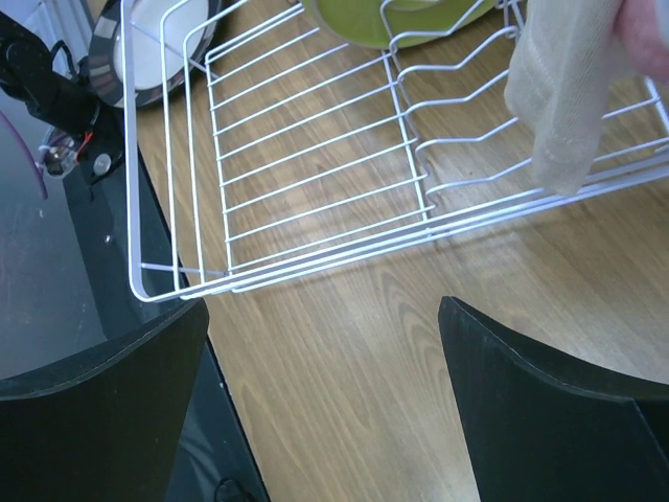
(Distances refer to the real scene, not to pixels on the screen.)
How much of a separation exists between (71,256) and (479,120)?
0.504m

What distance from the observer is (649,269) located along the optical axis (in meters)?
0.277

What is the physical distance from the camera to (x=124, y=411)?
9.3cm

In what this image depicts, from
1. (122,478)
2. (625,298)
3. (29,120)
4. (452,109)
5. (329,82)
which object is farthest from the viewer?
(29,120)

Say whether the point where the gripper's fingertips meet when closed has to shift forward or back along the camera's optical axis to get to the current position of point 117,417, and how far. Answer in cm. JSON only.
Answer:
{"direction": "back", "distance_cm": 5.9}

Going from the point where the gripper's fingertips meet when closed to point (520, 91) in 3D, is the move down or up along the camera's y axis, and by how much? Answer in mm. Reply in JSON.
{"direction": "up", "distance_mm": 80}

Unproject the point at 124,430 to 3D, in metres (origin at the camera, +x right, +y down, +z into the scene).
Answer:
(-0.049, 0.041, 0.093)

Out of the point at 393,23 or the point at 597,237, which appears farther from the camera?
the point at 393,23

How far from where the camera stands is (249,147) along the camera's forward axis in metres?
0.432

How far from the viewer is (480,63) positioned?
350mm

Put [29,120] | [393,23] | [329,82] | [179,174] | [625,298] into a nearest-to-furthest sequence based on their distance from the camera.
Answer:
[625,298] → [393,23] → [329,82] → [179,174] → [29,120]

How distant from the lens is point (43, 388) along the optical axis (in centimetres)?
7.3

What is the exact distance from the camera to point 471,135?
34.2cm

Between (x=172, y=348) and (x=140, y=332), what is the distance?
1.3cm

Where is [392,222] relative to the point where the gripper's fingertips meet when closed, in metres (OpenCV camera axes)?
(0.054, -0.046, 0.206)

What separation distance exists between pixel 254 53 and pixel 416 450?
0.425 m

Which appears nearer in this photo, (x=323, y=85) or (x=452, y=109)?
(x=452, y=109)

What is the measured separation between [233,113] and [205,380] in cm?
28.2

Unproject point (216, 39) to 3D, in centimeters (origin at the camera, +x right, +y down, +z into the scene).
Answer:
(-14.2, -25.1, 47.9)

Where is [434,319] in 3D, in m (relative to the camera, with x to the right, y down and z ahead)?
(0.078, 0.053, 0.328)

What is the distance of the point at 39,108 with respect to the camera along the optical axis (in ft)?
1.566

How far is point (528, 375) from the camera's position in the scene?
3.14 inches

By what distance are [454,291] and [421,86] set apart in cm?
18.6

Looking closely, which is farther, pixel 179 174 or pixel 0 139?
pixel 0 139

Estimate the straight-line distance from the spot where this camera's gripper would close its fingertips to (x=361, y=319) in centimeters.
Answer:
20.8

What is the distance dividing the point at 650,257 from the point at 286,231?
0.289 meters

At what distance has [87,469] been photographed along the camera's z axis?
0.261ft
